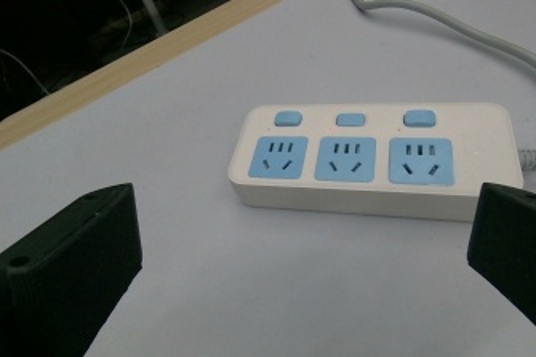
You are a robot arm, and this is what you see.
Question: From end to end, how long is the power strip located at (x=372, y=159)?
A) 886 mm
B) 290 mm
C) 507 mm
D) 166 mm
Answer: D

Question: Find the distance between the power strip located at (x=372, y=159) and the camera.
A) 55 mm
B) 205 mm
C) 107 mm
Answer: B

